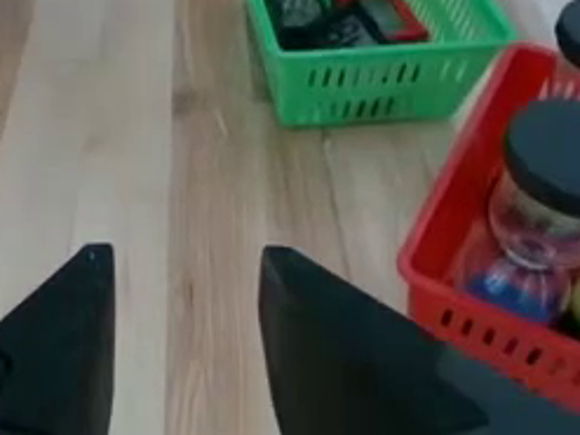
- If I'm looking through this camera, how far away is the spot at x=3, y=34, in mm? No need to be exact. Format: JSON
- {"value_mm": 430}
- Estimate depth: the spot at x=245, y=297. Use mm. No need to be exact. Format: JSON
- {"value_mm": 328}
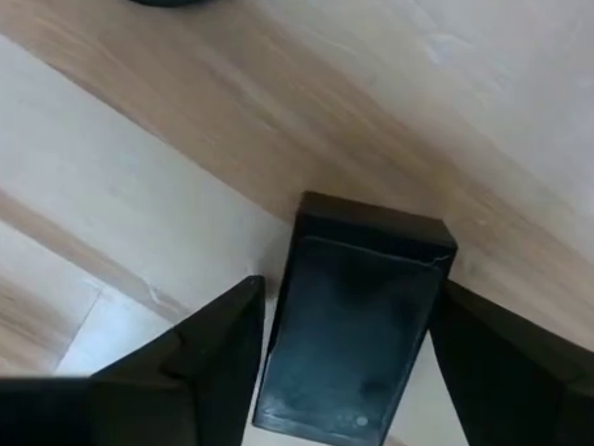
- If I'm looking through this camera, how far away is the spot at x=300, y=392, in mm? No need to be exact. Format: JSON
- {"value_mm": 87}
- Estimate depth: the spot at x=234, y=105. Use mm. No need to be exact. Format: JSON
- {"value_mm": 80}
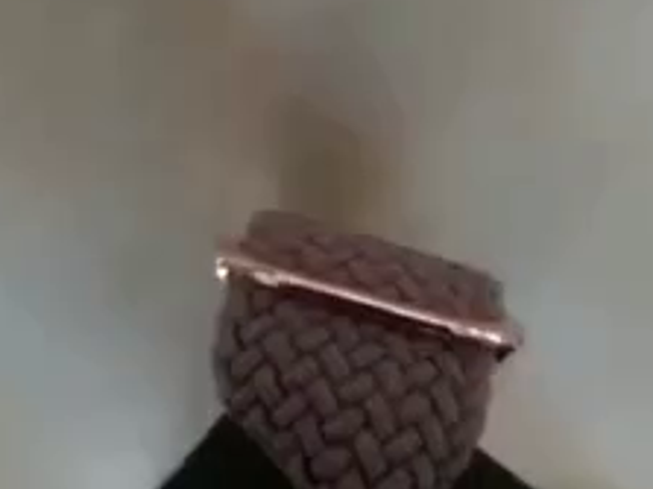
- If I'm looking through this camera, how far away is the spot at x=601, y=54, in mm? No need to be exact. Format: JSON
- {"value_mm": 92}
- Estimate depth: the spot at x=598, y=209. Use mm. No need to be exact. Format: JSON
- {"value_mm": 104}
